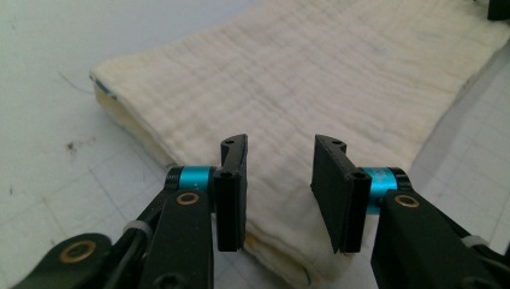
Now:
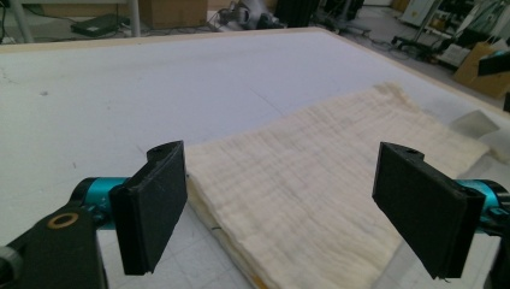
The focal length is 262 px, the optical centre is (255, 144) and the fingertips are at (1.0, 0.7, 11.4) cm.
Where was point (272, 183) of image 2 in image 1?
[244, 93]
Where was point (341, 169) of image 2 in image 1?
[338, 64]
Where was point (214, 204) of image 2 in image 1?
[160, 131]
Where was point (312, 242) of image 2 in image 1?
[302, 162]
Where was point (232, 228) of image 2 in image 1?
[188, 159]
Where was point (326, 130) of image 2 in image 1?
[316, 16]
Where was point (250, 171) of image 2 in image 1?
[212, 81]
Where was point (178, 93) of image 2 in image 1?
out of view
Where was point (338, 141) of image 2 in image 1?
[333, 28]
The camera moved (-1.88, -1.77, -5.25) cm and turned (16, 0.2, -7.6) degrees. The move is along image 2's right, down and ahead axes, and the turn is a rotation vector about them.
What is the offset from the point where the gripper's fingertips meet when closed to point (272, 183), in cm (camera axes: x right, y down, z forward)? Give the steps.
Same point in image 1: (244, 93)
Lens distortion: small
Corrected for the turn = (244, 93) rotated by (-16, -0.2, 7.6) degrees = (245, 166)
Shift in x = 245 − 272 = -27 px
Pixels from centre = 245 − 255 = -10 px
Depth = (focal length × move right − pixels from centre × move ahead) / shift = (262 × (-1.88) − (-10) × (-5.25)) / (-27) = (-492.56 − 52.5) / (-27) = -545.06 / (-27) = 20.2 cm
Right of the camera = (x − centre x) × depth / focal length = (272 − 255) × 20.2 / 262 = 1.3 cm
Down from the camera = (y − centre y) × depth / focal length = (183 − 144) × 20.2 / 262 = 3.0 cm
Offset = (right, down, depth) − fingertips = (1.3, 3.0, 20.2) − (1.0, 0.7, 11.4) = (0.3, 2.3, 8.8) cm
Between the fingers? no
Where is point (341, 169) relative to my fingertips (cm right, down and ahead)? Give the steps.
Same point in image 1: (338, 64)
Lens distortion: small
Corrected for the turn = (338, 64) rotated by (-16, -0.2, 7.6) degrees = (339, 150)
Shift in y = 150 − 169 = -19 px
Pixels from centre = 150 − 144 = 6 px
Depth = (focal length × move down − pixels from centre × move ahead) / shift = (262 × (-1.77) − 6 × (-5.25)) / (-19) = (-463.74 − (-31.5)) / (-19) = -432.24 / (-19) = 22.7 cm
Right of the camera = (x − centre x) × depth / focal length = (341 − 255) × 22.7 / 262 = 7.5 cm
Down from the camera = (y − centre y) × depth / focal length = (169 − 144) × 22.7 / 262 = 2.2 cm
Offset = (right, down, depth) − fingertips = (7.5, 2.2, 22.7) − (1.0, 0.7, 11.4) = (6.5, 1.5, 11.3) cm
Between the fingers? no
